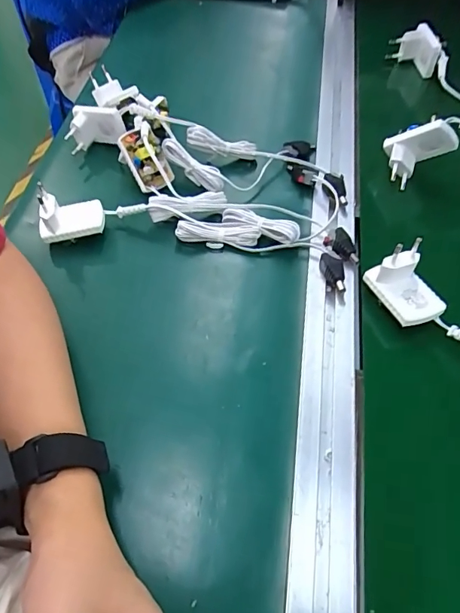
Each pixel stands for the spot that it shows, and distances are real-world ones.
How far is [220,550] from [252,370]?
130 mm

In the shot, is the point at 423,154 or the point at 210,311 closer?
the point at 210,311

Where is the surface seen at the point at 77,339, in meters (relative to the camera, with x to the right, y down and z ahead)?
(-0.129, 0.028, 0.356)

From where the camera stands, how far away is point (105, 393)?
1.075 ft

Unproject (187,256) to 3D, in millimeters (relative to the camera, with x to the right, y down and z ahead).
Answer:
(-42, -47, 419)

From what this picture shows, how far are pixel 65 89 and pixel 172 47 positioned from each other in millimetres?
466

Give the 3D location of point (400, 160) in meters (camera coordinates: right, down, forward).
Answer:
(0.166, -0.143, 0.459)

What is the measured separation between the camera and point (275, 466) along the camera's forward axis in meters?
0.301

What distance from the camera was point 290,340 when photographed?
1.162ft

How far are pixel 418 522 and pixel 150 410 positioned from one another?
300 mm

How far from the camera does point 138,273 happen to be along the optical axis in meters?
0.395

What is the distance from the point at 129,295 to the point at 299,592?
9.96 inches

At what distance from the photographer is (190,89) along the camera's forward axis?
78.4 cm

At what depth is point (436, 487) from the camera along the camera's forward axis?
428 mm

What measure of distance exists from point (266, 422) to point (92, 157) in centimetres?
36.7

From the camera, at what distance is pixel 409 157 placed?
458 mm

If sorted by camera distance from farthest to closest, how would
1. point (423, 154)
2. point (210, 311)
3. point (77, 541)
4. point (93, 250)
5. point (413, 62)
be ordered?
point (413, 62) > point (423, 154) > point (93, 250) > point (210, 311) > point (77, 541)

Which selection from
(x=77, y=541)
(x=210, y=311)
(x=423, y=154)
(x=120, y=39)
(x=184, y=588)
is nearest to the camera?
(x=77, y=541)

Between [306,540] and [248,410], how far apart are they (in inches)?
3.69

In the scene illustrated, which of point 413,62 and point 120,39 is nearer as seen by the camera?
point 413,62

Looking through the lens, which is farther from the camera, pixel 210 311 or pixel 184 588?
pixel 210 311

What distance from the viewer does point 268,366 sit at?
34.4 centimetres

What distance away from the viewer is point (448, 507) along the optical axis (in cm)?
42.5
